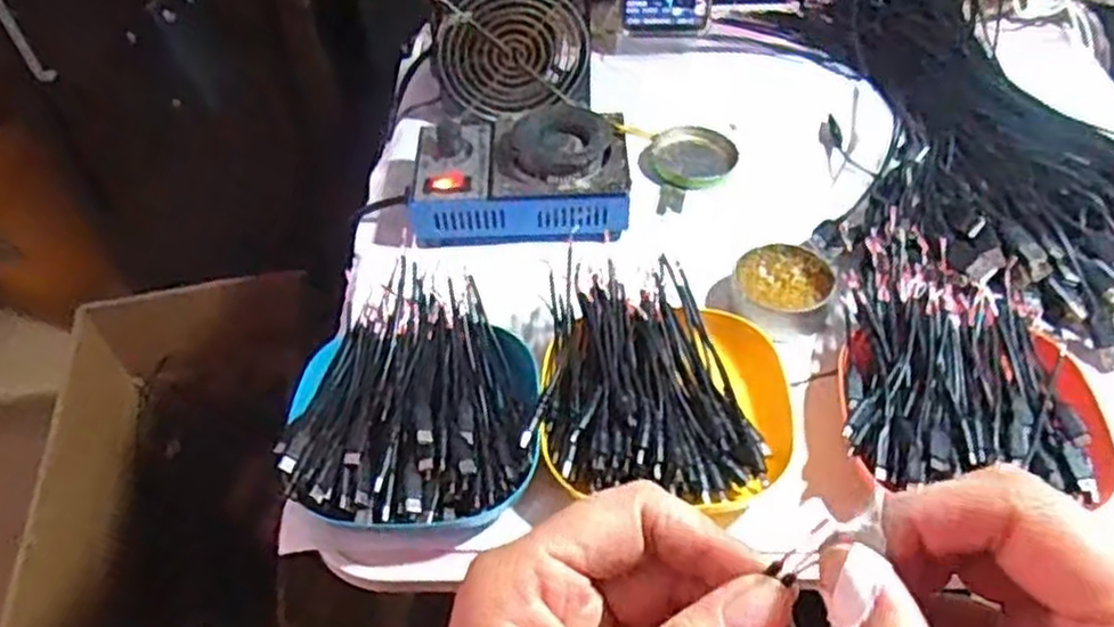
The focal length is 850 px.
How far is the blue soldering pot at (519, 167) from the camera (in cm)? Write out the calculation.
Endpoints: (411, 183), (630, 176)
Actual size ≈ 15.6 cm
Size in the image = √((630 - 411)² + (183 - 176)²) = 219 px
Depth = focal length × actual size / size in the image = 850 × 15.6 / 219 = 60.5 cm
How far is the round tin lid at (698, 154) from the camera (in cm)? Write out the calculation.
Endpoints: (645, 156), (739, 156)
Actual size ≈ 7.2 cm
Size in the image = 739 - 645 = 94 px
Depth = focal length × actual size / size in the image = 850 × 7.2 / 94 = 65.1 cm
